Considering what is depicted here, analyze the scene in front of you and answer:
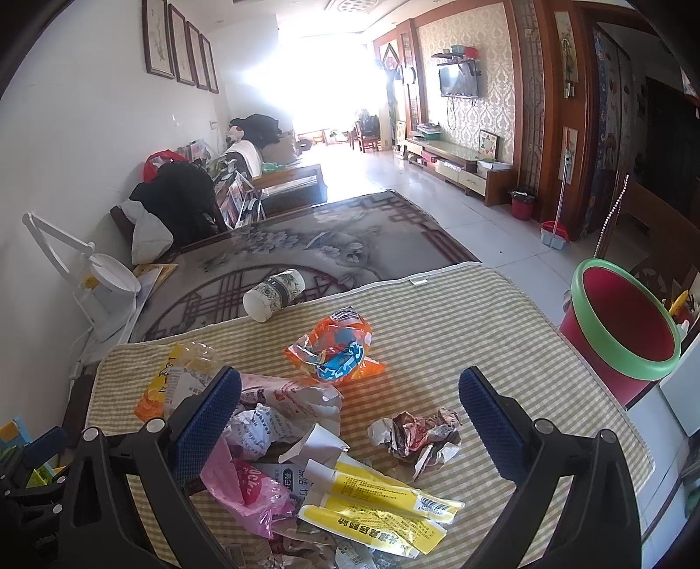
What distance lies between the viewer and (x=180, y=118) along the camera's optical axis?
1.174 metres

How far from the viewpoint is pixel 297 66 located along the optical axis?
10.192 ft

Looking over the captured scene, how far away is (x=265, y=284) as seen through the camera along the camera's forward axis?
392 mm

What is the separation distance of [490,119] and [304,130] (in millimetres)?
3223

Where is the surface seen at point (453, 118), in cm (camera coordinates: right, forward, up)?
(132.4, 272.2, 225.8)

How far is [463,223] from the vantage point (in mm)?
2072

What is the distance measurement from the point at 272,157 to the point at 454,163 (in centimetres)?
211.8

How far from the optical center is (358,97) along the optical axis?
387.7cm

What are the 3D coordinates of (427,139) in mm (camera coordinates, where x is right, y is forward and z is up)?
(1073, 3189, 2159)

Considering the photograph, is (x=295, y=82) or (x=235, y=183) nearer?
(x=235, y=183)

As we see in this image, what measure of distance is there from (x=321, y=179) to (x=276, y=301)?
1.814 meters

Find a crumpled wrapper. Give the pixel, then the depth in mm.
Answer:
[416, 433], 201 mm

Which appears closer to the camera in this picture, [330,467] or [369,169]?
[330,467]

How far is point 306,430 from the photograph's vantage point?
0.774 feet

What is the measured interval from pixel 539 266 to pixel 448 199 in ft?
4.111

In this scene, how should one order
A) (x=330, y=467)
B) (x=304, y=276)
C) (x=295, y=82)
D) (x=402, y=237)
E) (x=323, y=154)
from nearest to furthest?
(x=330, y=467) → (x=304, y=276) → (x=402, y=237) → (x=295, y=82) → (x=323, y=154)

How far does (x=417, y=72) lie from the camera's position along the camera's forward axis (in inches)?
110.60

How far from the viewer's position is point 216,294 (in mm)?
475

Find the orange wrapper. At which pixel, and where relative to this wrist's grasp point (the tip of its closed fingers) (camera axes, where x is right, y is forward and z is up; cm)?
[337,350], offset (-1.2, 8.0, -0.7)
